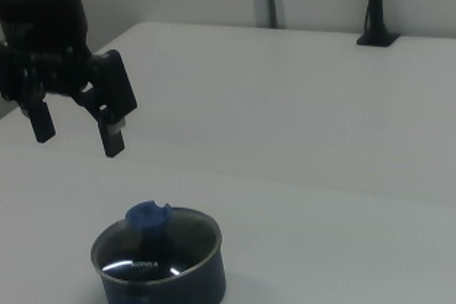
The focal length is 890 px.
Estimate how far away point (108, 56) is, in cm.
79.2
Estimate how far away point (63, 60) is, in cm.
80.6
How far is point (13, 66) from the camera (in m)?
0.859
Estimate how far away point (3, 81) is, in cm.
86.7
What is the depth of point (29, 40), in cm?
77.9
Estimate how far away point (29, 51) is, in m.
0.785
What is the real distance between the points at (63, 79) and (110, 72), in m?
0.048
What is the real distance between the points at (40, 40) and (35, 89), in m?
0.081
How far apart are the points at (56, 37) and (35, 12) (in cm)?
2.8
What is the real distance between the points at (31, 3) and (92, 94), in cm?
9.9
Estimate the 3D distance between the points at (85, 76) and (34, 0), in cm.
8.6
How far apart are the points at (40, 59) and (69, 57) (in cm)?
3.9
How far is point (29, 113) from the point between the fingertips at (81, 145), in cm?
5.9
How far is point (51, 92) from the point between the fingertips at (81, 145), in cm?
6.4
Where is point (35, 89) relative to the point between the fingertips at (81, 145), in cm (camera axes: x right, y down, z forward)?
-3.8, -5.0, -3.0
